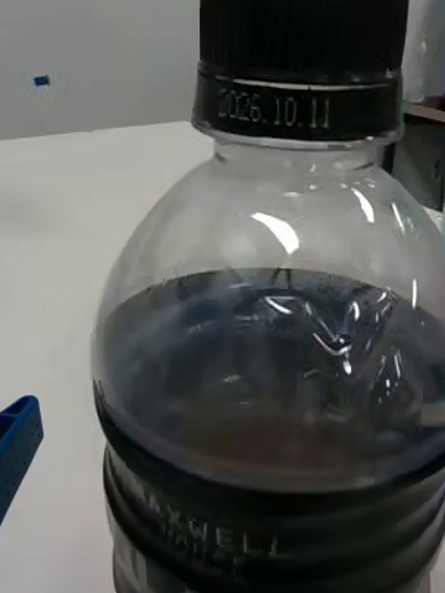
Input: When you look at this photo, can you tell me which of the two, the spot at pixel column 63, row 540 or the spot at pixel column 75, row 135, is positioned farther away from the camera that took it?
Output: the spot at pixel column 75, row 135
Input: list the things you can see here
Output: bottle with a black cap, white table, blue pointed object, gray wall
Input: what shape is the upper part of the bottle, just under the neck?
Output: rounded, like a dome
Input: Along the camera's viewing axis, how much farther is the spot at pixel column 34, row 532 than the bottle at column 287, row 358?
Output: around 13.6cm
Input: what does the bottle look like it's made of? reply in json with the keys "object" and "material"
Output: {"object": "bottle", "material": "clear plastic"}
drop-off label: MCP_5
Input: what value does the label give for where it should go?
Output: the label says it should go to MCP_5.
